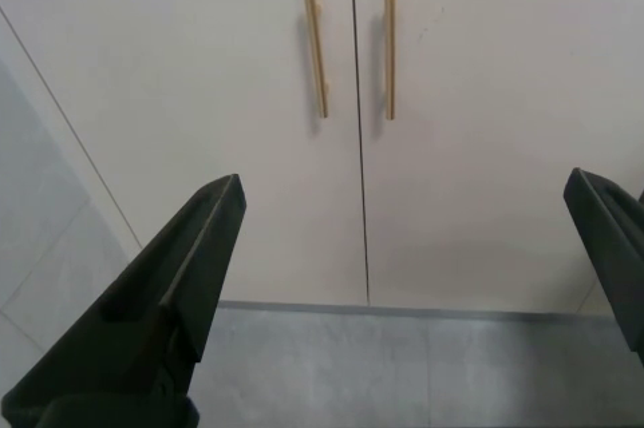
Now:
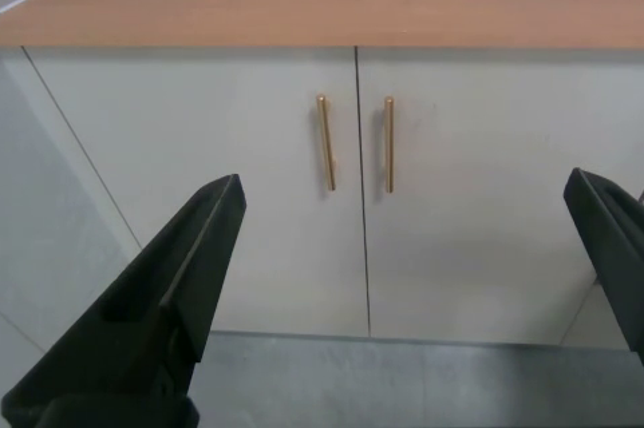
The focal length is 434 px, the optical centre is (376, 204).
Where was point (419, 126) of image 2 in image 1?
[424, 36]
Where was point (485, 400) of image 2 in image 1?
[494, 377]
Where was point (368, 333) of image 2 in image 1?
[367, 302]
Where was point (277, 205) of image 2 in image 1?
[264, 142]
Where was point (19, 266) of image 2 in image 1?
out of view
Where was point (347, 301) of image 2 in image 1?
[343, 263]
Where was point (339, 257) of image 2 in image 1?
[334, 208]
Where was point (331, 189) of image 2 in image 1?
[324, 118]
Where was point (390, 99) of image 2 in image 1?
out of view
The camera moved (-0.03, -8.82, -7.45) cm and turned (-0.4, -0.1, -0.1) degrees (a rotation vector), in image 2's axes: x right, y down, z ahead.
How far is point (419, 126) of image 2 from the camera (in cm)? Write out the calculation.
In image 1: (424, 36)
Lens distortion: small
With the camera's turn undone = (424, 36) rotated by (0.4, 0.1, 0.1) degrees = (425, 33)
Disparity in y = 33 - 126 = -93 px
Pixels from centre = 33 - 204 = -171 px
Depth = (focal length × move down - pixels from centre × move ahead) / disparity = (434 × (-8.82) - (-171) × (-7.45)) / (-93) = (-3827.88 - 1273.95) / (-93) = -5101.83 / (-93) = 54.9 cm
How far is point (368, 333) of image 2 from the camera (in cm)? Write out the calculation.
In image 1: (367, 302)
Lens distortion: small
With the camera's turn undone = (367, 302) rotated by (0.4, 0.1, 0.1) degrees = (368, 299)
Disparity in y = 299 - 333 = -34 px
Pixels from centre = 299 - 204 = 95 px
Depth = (focal length × move down - pixels from centre × move ahead) / disparity = (434 × (-8.82) - 95 × (-7.45)) / (-34) = (-3827.88 - (-707.75)) / (-34) = -3120.13 / (-34) = 91.8 cm
